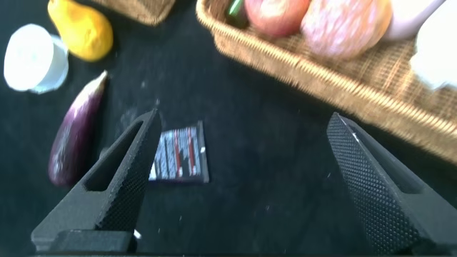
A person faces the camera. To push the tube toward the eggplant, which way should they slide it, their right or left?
Right
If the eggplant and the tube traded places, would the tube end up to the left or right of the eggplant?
Left
